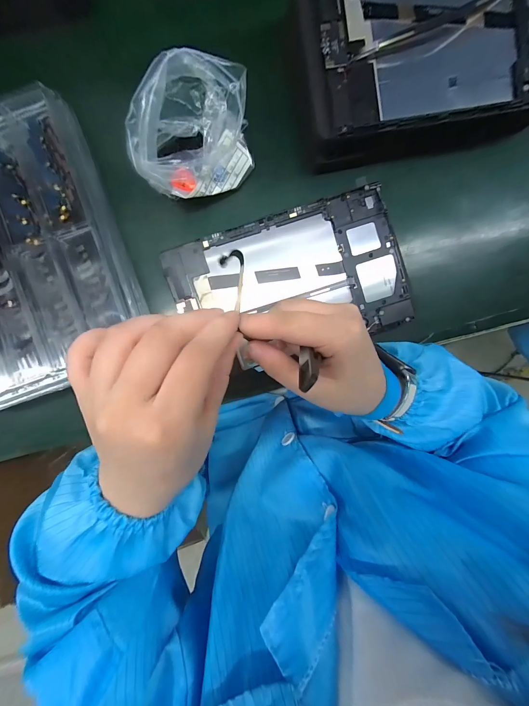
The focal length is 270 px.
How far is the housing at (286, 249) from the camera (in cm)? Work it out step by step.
Endpoints: (178, 312), (397, 244)
True size: about 24.5 cm
Size in pixels = sqrt((397 - 178)^2 + (312 - 244)^2) = 229 px
Distance from the camera = focal length * true size / size in pixels = 270 * 24.5 / 229 = 28.9 cm
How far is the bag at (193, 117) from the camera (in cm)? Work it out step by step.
Endpoints: (189, 48), (189, 199)
True size: about 14.5 cm
Size in pixels = 199 - 48 = 151 px
Distance from the camera = focal length * true size / size in pixels = 270 * 14.5 / 151 = 25.9 cm
